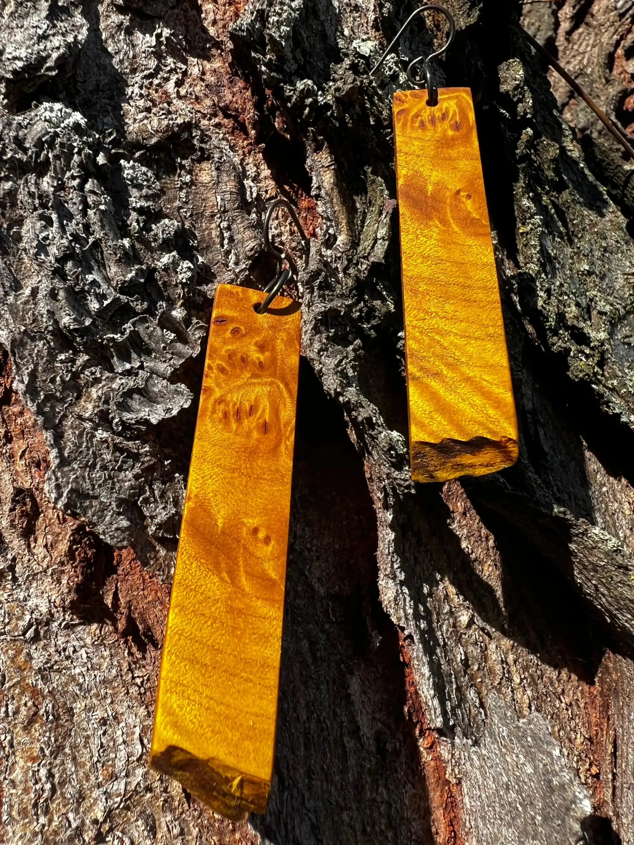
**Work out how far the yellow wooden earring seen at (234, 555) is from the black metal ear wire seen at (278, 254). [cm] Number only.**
4.9

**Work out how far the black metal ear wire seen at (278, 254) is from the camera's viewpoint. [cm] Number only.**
16.9

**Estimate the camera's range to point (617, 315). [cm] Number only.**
20.2

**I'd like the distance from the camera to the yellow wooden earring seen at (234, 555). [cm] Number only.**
14.6

